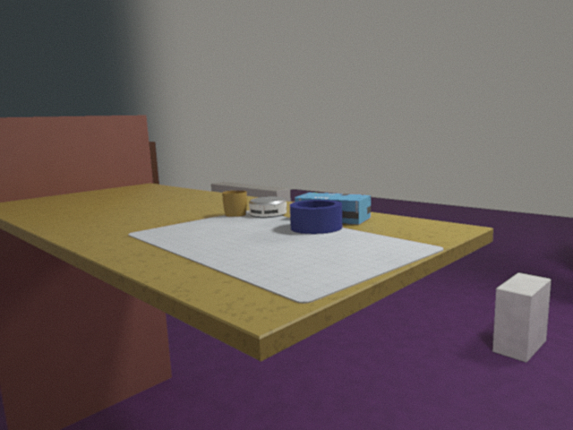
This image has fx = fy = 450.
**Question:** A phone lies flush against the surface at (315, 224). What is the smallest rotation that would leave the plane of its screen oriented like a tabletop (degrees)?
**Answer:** 90

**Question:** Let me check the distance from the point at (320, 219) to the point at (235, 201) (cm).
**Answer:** 25.6

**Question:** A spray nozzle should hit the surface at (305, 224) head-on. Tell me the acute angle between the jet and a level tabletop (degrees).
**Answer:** 0

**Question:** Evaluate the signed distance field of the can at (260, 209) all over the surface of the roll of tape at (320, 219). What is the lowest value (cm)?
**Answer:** 9.2

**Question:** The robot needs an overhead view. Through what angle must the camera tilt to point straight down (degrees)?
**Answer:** 79

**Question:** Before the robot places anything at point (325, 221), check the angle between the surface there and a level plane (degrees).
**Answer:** 90

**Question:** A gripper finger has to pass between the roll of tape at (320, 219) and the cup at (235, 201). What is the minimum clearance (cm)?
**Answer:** 16.0

